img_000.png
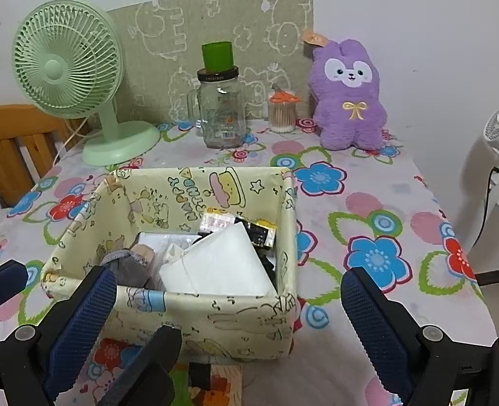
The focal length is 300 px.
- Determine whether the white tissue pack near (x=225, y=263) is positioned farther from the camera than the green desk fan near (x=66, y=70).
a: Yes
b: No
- b: No
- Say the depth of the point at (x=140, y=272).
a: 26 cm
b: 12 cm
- a: 26 cm
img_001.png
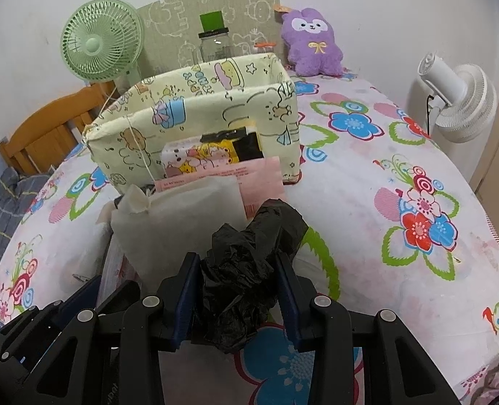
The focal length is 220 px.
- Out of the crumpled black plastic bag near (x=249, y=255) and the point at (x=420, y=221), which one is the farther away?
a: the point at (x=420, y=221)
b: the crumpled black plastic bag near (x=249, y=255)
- a: the point at (x=420, y=221)
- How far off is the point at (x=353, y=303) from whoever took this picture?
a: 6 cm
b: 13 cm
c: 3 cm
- b: 13 cm
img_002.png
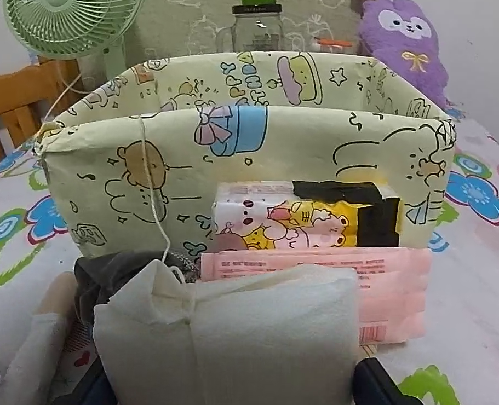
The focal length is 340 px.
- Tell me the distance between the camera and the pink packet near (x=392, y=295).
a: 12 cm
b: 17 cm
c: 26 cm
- a: 12 cm
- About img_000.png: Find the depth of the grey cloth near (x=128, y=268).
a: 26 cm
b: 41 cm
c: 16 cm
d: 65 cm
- a: 26 cm
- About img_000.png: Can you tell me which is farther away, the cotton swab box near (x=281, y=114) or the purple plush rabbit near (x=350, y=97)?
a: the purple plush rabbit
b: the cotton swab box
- b: the cotton swab box
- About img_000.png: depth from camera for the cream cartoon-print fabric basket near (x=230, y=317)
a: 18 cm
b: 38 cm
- a: 18 cm
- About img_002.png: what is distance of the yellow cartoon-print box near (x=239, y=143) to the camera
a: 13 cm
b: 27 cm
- a: 13 cm
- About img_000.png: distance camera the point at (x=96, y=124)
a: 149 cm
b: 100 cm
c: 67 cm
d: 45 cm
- c: 67 cm
